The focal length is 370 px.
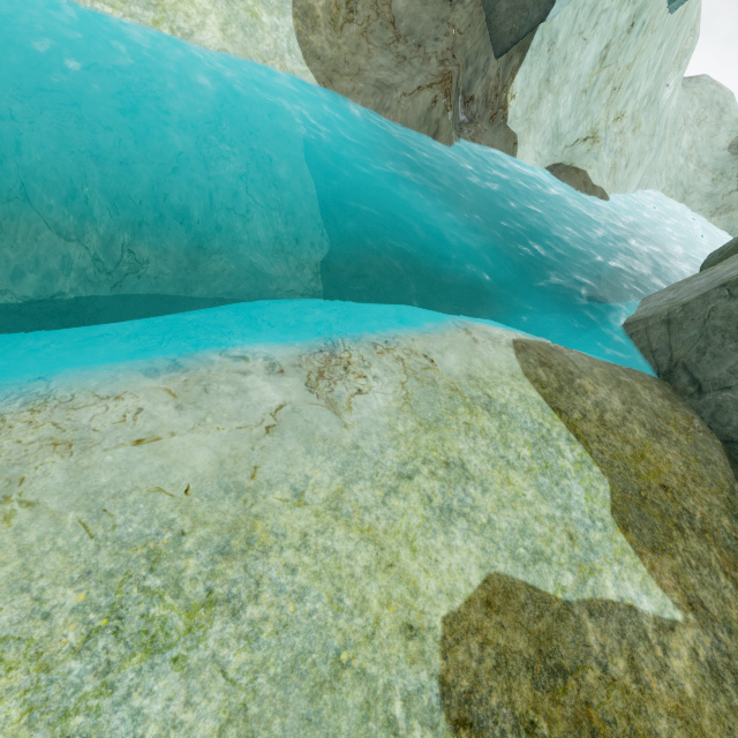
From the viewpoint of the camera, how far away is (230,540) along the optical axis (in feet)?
12.3

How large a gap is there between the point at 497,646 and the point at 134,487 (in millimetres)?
4264

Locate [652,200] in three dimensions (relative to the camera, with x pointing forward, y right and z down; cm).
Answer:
(3011, 2310, -1378)

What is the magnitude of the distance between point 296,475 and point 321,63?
16.7 m

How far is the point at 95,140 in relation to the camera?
1087 cm

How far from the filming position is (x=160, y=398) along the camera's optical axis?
4.53 metres

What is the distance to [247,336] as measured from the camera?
20.1 feet

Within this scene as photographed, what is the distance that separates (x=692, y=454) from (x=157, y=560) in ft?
32.7

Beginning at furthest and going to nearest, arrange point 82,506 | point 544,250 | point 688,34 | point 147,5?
point 688,34, point 544,250, point 147,5, point 82,506

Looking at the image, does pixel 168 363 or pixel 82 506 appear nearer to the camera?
pixel 82 506

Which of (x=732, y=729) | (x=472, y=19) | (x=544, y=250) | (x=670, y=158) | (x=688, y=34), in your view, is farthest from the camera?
(x=670, y=158)

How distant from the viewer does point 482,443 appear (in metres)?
5.86

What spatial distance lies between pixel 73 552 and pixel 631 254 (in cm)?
3706

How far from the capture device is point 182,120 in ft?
38.6

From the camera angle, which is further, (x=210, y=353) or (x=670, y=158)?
(x=670, y=158)

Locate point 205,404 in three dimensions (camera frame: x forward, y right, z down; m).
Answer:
(4.66, -2.06, 0.44)

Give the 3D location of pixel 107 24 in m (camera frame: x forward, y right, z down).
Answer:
(11.05, -7.82, -10.30)

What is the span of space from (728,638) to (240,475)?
729 cm

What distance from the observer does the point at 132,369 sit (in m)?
4.84

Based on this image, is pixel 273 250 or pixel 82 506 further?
pixel 273 250

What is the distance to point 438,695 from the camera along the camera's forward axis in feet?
11.9

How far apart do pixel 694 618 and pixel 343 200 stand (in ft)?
51.9

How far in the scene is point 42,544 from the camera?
3195 millimetres
